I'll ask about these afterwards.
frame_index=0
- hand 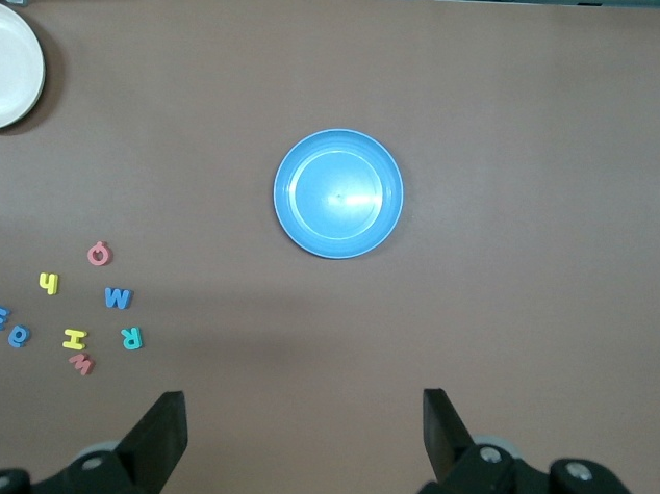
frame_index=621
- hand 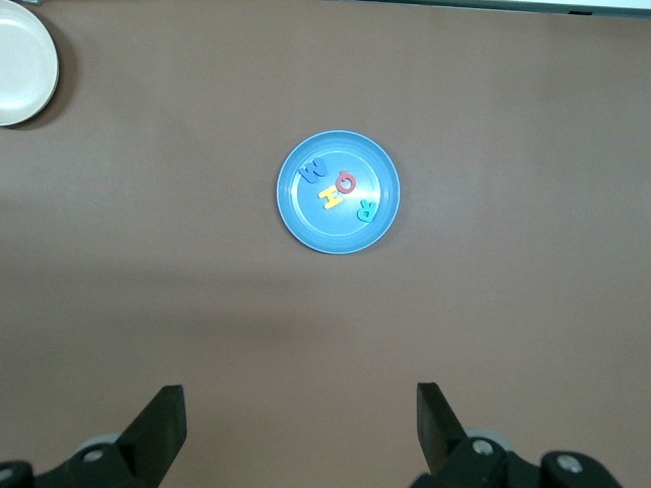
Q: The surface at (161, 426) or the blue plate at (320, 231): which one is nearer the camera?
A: The surface at (161, 426).
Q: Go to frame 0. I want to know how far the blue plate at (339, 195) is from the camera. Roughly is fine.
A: 635 mm.
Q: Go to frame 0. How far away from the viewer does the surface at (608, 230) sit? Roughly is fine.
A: 633 mm.
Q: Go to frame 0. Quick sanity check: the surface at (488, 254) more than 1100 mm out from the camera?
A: No.
